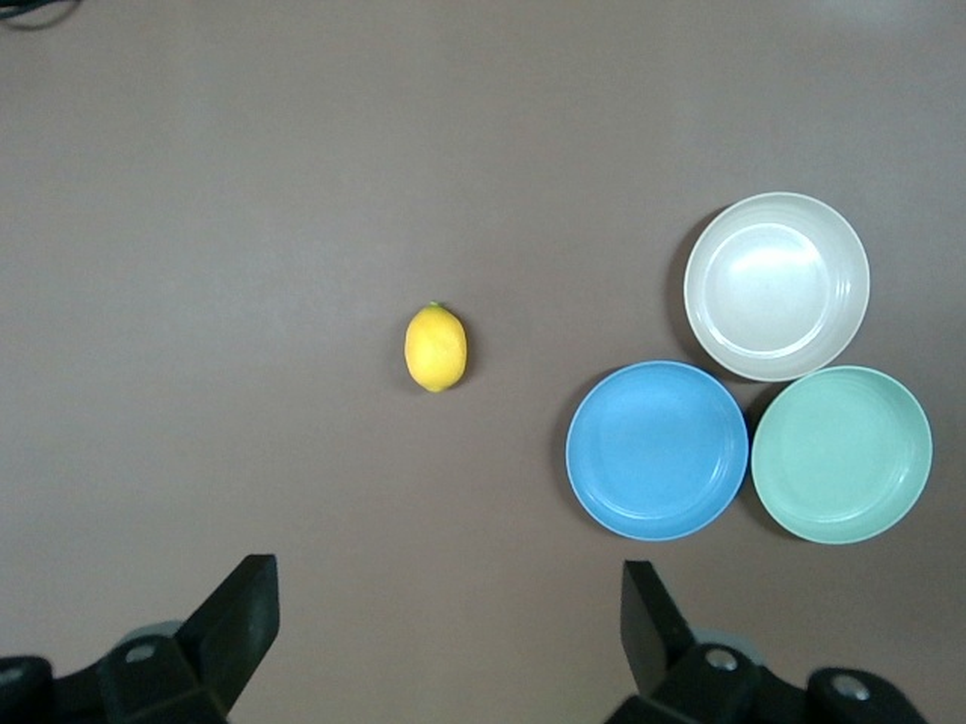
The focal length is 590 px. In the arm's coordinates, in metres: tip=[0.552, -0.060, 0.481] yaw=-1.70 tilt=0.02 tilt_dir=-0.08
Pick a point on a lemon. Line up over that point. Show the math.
Lemon: pixel (433, 332)
Where the gripper would land: (479, 397)
Gap right in the picture ≈ -0.042 m
Gap up in the picture ≈ 0.072 m
Picture right, in the arm's axes = (cos(yaw), sin(yaw)) = (cos(-1.70), sin(-1.70)) = (-0.129, -0.992)
Picture up, in the arm's axes = (-sin(yaw), cos(yaw)) = (0.992, -0.129)
Move = gap right · picture right + gap up · picture up = -0.042 · (-0.129, -0.992) + 0.072 · (0.992, -0.129) = (0.077, 0.032) m
Goal = tip + move = (0.552, -0.060) + (0.077, 0.032) = (0.629, -0.028) m
Distance to move = √(0.077² + 0.032²) = 0.083 m
Lined up already (within 0.02 m)? 0.083 ≥ 0.02, so no
